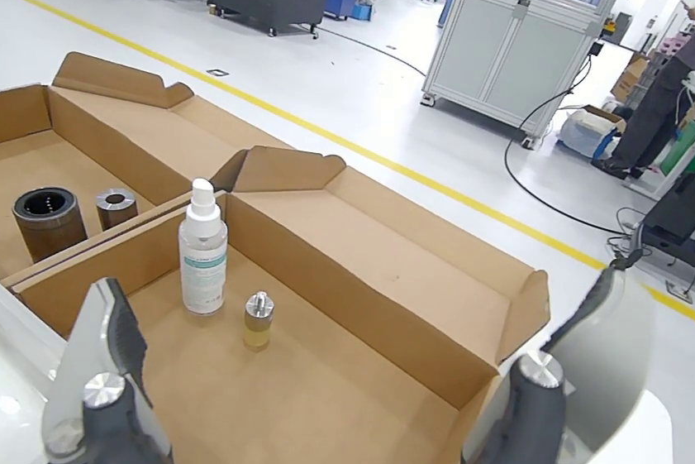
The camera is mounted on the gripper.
grip width for the bottle = 4.0 centimeters
lens-to-bottle distance = 34.6 centimeters
Euclidean distance the bottle located at column 204, row 264 to the fitting located at column 259, row 322 = 7.0 centimeters
